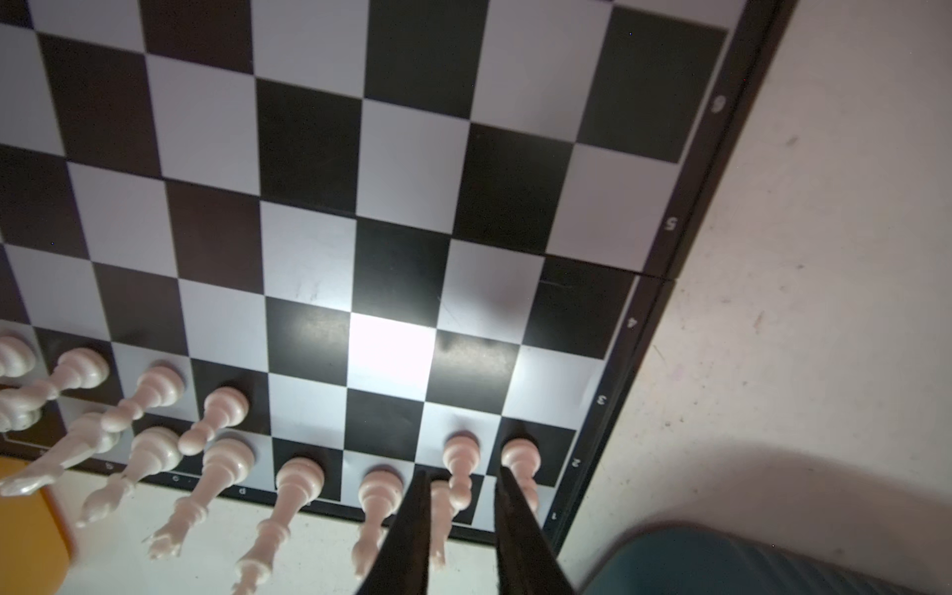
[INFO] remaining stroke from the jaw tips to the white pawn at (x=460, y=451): 0.03m
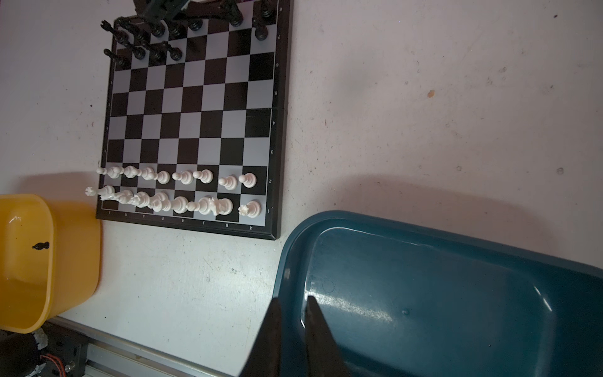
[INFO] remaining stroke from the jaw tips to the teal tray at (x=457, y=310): 0.07m
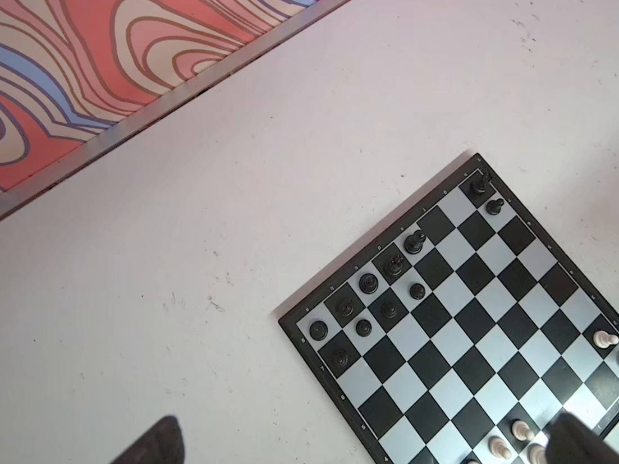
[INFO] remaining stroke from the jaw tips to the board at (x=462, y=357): 0.22m
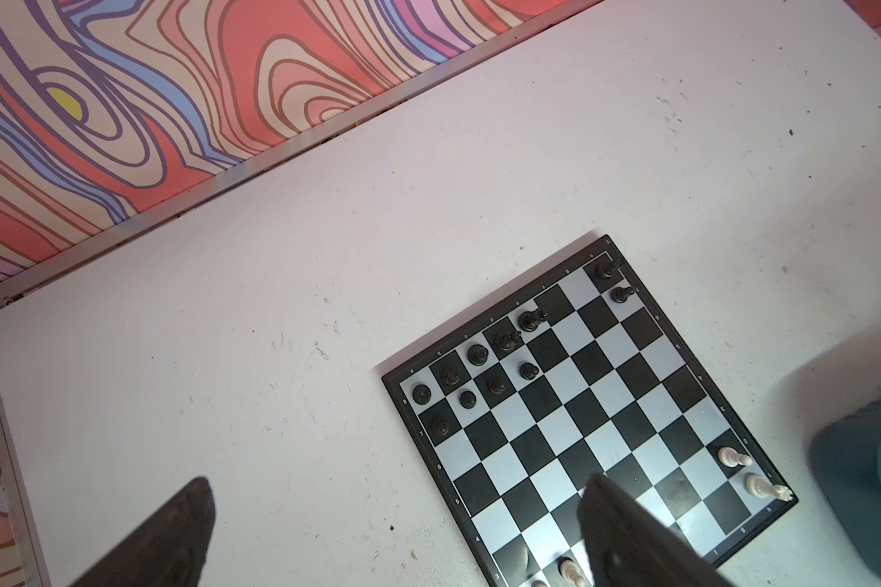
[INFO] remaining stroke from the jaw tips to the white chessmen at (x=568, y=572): 0.12m
